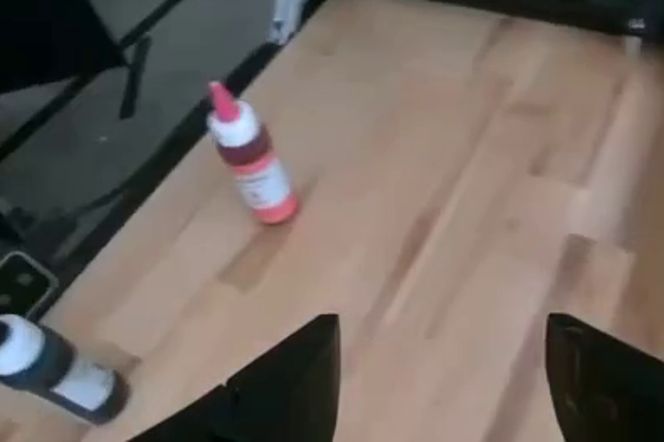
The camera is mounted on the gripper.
Tell me how wide the small bottle seen at (241, 133) is. Answer: Approximately 1.2 inches
For this image, determine the depth of the small bottle seen at (241, 133). Answer: Approximately 13.3 inches
